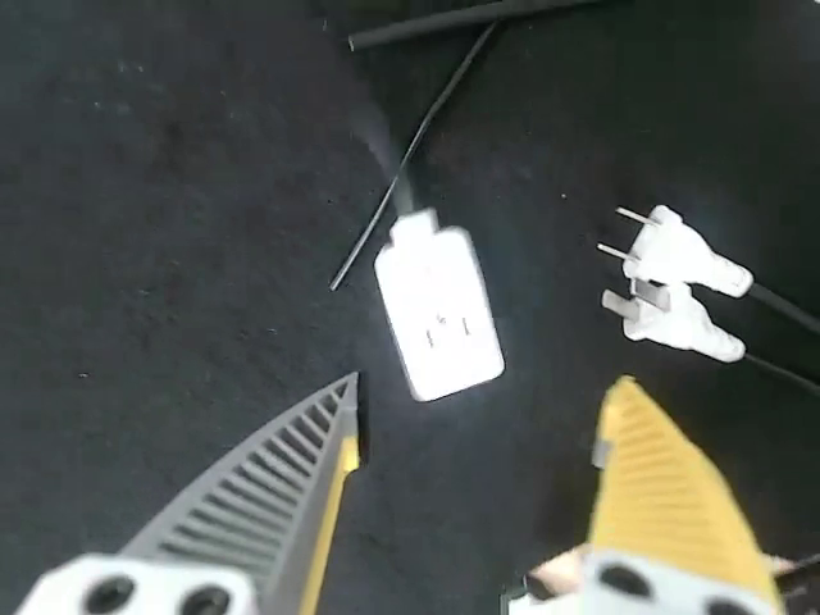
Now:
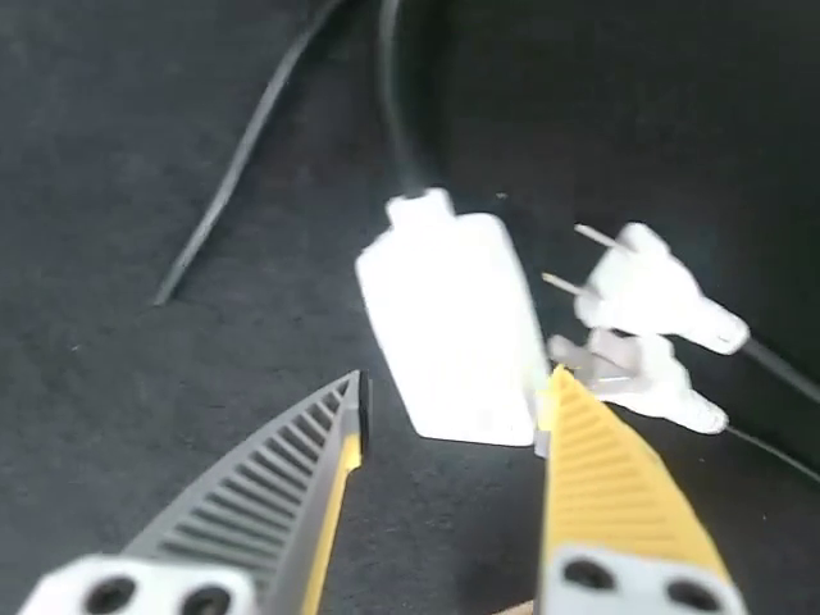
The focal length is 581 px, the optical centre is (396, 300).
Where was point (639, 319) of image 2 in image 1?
[669, 273]
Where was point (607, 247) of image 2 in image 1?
[644, 223]
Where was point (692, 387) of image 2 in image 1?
[713, 323]
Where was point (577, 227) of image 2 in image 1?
[618, 209]
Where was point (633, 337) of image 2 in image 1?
[665, 286]
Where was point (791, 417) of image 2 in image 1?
[798, 345]
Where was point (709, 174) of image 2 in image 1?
[707, 169]
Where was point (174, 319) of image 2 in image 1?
[343, 300]
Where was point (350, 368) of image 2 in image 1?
hidden
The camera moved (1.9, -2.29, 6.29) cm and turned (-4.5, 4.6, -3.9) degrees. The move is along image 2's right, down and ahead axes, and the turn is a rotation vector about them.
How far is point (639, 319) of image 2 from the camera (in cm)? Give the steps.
Match in image 1: (669, 273)
Lens distortion: small
Without the rotation = (669, 273) rotated by (4.5, -4.6, 3.9) degrees = (618, 245)
Disparity in y = 245 - 319 = -74 px
Pixels from centre = 245 - 300 = -55 px
Depth = (focal length · move down - pixels from centre · move ahead) / disparity = (581 · (-2.29) - (-55) · 6.29) / (-74) = (-1330.49 - (-345.95)) / (-74) = -984.54 / (-74) = 13.3 cm
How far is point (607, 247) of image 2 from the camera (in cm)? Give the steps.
Match in image 1: (644, 223)
Lens distortion: small
Without the rotation = (644, 223) rotated by (4.5, -4.6, 3.9) degrees = (599, 194)
Disparity in y = 194 - 247 = -53 px
Pixels from centre = 194 - 300 = -106 px
Depth = (focal length · move down - pixels from centre · move ahead) / disparity = (581 · (-2.29) - (-106) · 6.29) / (-53) = (-1330.49 - (-666.74)) / (-53) = -663.75 / (-53) = 12.5 cm
